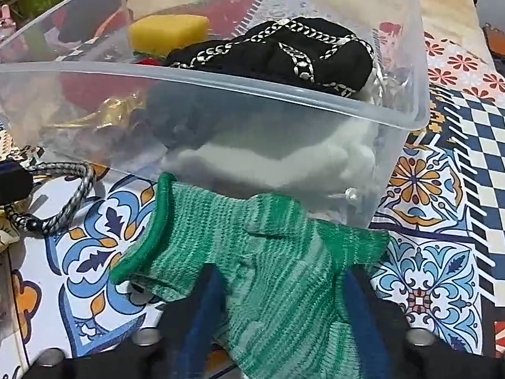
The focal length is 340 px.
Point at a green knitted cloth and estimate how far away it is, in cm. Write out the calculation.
Position in the image: (282, 263)
Endpoints: (229, 353), (285, 196)
Apparent span = √((285 - 229)² + (353 - 196)²) = 167 px
True span ≈ 6.3 cm
Depth = focal length × true span / apparent span = 340 × 6.3 / 167 = 12.8 cm
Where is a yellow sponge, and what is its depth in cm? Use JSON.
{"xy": [155, 35], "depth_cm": 23.0}
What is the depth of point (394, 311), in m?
0.089
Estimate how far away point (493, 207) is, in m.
0.162
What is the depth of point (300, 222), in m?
0.126
